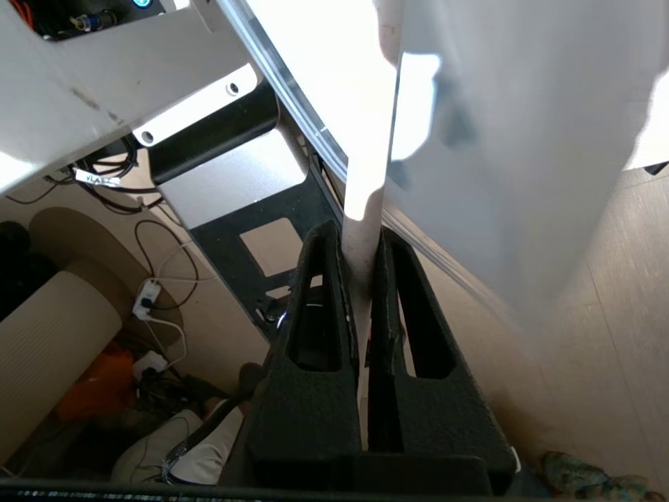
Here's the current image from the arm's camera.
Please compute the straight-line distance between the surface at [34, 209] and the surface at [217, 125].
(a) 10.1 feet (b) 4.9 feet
b
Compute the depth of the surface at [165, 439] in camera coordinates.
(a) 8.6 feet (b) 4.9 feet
b
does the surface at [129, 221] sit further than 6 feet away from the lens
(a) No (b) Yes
a
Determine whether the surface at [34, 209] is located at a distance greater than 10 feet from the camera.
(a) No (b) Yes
a
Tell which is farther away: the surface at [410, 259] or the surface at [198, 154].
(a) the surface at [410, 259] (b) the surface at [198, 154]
b
